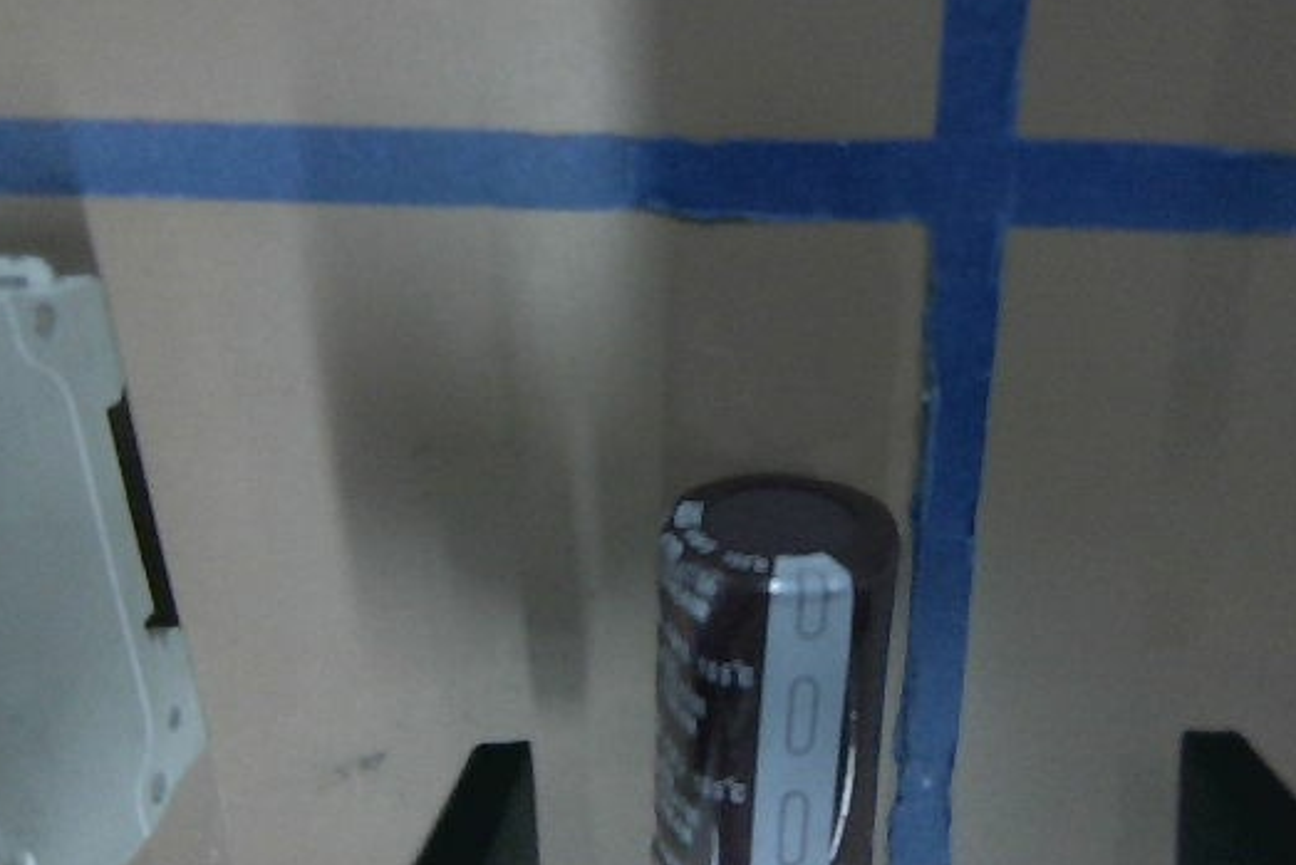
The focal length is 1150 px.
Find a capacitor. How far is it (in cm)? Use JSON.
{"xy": [779, 566], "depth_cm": 13.2}
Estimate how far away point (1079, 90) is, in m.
0.139
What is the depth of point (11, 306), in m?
0.133
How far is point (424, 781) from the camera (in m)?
0.175
